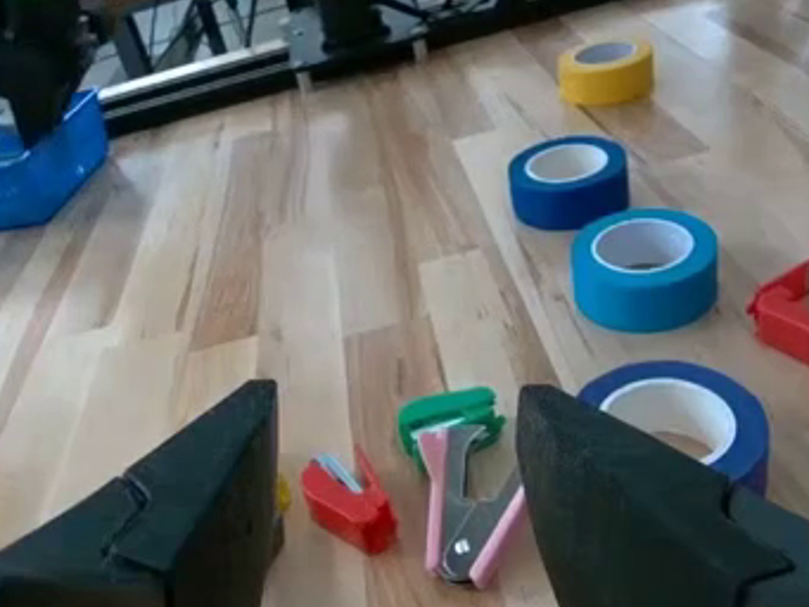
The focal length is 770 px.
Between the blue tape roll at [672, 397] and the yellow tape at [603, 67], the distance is 31 centimetres.
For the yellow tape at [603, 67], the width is 6 centimetres.
